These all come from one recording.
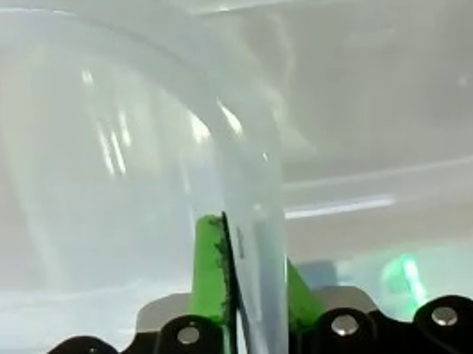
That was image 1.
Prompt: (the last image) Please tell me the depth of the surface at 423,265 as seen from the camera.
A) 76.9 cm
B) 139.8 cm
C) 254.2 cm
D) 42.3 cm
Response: D

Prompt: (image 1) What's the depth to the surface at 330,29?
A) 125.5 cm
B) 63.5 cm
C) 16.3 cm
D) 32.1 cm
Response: D

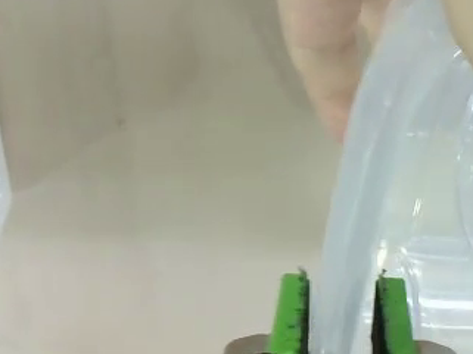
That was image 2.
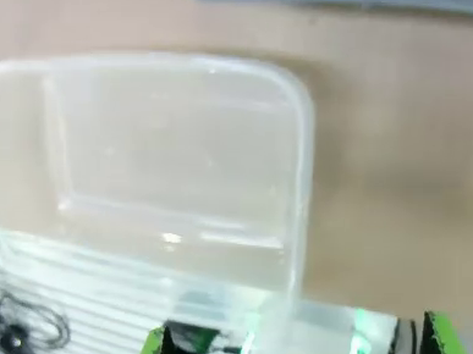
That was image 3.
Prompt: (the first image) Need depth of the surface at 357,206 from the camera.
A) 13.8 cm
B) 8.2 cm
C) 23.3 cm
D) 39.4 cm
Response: D

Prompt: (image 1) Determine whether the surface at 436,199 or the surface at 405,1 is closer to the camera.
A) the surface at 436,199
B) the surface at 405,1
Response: B

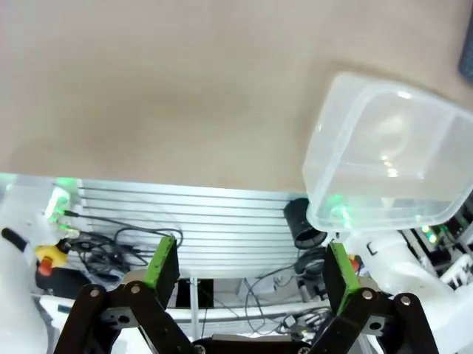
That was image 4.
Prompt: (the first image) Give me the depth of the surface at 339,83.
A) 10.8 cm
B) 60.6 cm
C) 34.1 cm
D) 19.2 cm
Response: C

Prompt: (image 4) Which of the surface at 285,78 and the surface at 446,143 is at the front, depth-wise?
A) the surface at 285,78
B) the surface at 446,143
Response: A

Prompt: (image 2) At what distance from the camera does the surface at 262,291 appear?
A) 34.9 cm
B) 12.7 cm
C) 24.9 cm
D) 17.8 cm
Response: A

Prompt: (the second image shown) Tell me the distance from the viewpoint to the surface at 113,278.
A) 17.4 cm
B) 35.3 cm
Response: B

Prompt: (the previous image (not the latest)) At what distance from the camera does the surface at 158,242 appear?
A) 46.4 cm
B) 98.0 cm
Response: A

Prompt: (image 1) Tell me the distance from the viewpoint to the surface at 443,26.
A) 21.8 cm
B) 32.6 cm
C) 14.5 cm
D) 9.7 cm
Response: B

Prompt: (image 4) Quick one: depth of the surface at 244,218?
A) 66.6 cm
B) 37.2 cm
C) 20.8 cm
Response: A

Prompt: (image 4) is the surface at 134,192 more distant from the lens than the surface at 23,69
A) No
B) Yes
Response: B

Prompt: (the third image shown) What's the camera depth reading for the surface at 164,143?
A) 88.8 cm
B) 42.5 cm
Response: B

